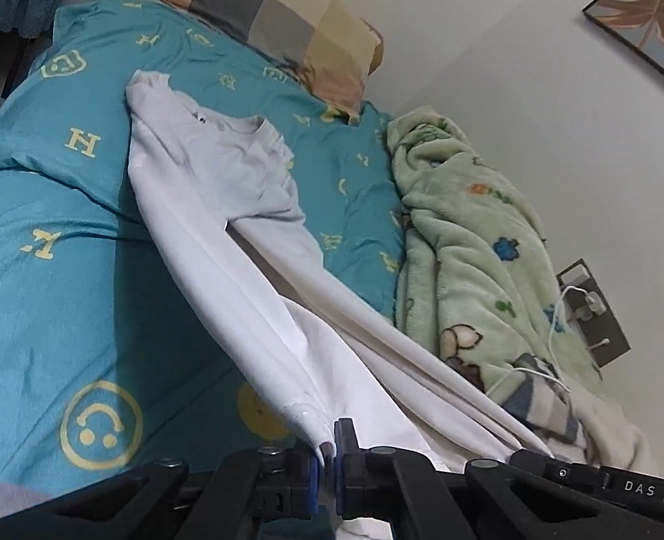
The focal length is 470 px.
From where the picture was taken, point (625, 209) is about 97.3 cm away.
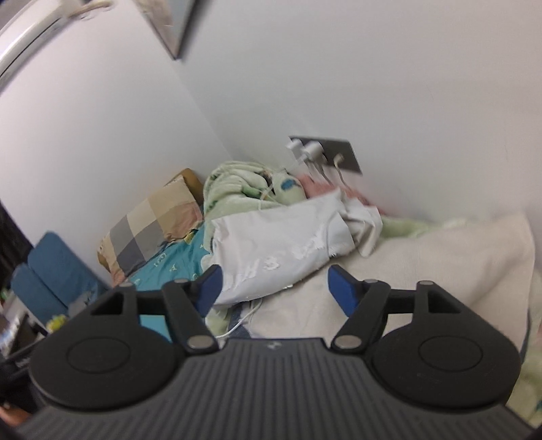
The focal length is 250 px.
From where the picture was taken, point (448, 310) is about 6.7 cm away.
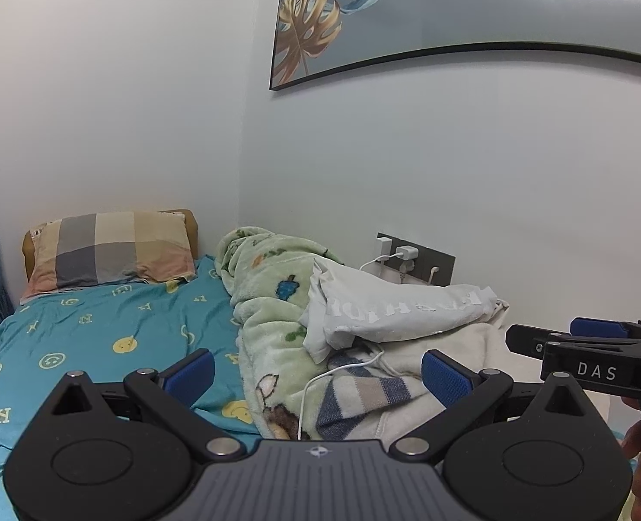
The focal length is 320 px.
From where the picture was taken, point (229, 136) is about 154.5 cm away.
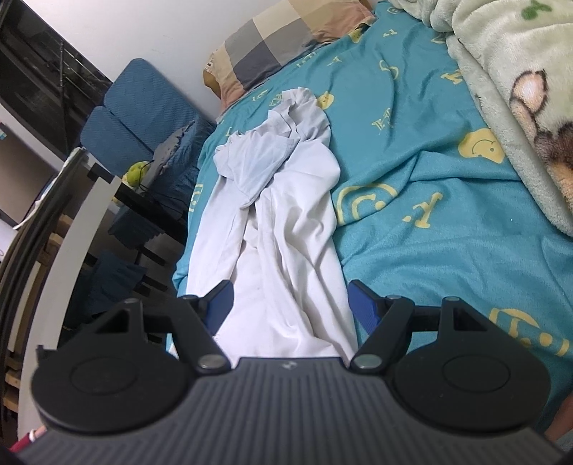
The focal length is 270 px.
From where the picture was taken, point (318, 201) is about 31.0 cm away.
